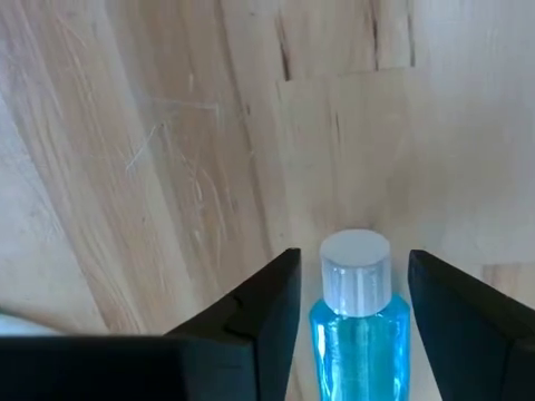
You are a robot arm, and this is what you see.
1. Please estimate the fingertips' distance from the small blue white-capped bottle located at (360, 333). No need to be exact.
About 2 cm.
